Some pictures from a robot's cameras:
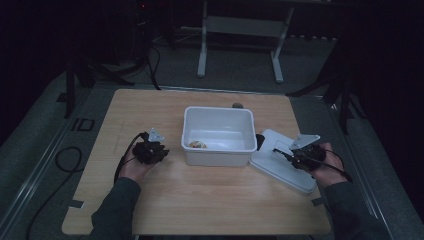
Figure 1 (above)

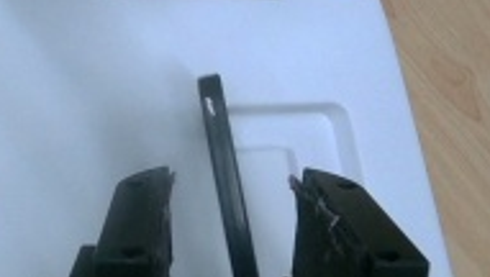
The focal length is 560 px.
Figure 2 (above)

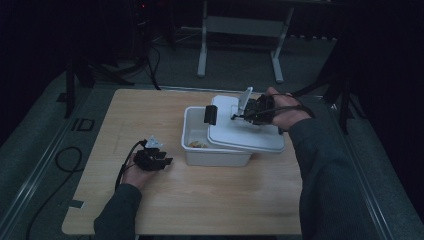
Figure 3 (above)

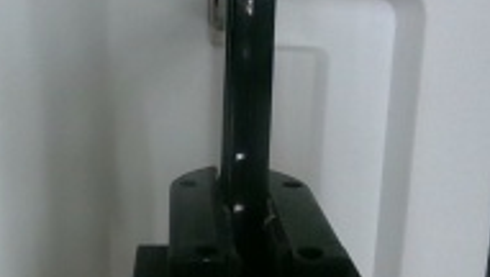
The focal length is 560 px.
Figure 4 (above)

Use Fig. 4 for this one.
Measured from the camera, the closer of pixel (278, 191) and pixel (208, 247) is pixel (208, 247).
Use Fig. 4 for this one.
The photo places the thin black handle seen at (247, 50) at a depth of 9.0 centimeters.
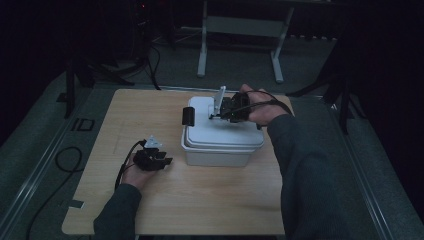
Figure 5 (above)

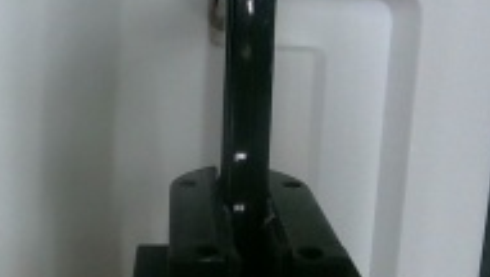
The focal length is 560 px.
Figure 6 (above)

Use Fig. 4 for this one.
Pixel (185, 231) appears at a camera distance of 8.6 centimeters.
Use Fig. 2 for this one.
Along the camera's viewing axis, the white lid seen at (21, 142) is 16.2 centimeters out.
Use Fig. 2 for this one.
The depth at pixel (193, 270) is 17.6 centimeters.
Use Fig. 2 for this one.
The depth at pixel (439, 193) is 27.0 centimeters.
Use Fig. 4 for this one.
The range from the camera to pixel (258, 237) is 9.3 centimeters.
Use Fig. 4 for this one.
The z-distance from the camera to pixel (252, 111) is 9.1 centimeters.
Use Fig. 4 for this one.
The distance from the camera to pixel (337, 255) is 8.1 centimeters.
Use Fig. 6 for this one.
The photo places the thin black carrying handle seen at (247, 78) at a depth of 9.1 centimeters.
